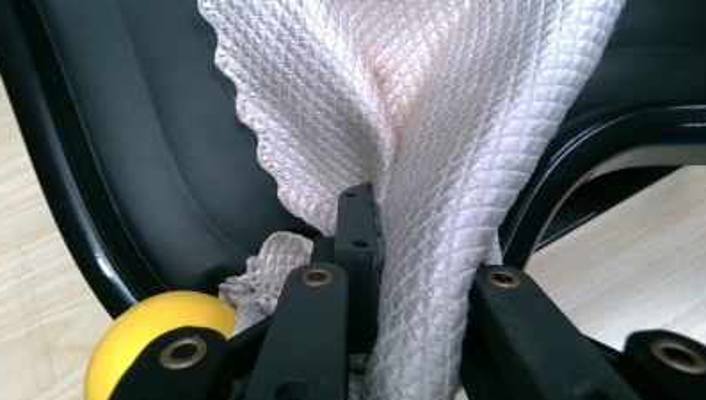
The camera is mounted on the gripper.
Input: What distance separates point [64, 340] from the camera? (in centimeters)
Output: roughly 21.5 cm
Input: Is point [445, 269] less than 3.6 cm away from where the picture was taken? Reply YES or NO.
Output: NO
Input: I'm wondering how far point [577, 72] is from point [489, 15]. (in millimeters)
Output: roughly 36 mm
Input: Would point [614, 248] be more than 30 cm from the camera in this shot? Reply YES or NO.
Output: NO
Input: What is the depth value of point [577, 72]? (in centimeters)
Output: roughly 8.7 cm
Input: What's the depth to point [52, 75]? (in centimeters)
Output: roughly 20.3 cm
